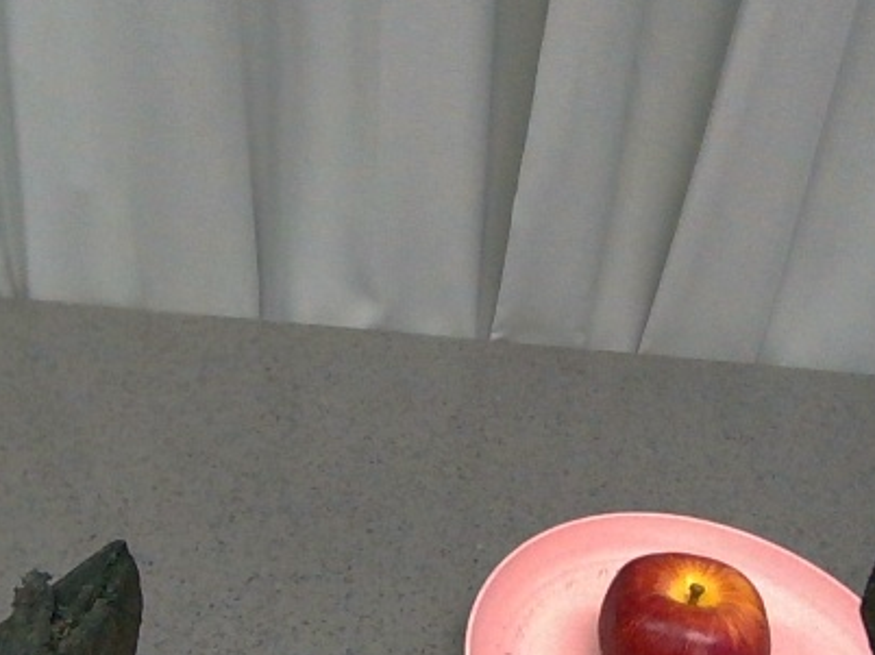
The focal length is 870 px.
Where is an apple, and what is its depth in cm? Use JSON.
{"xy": [684, 621], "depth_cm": 38.3}
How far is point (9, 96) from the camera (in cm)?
68.1
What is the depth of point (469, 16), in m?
0.61
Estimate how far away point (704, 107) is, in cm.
63.5
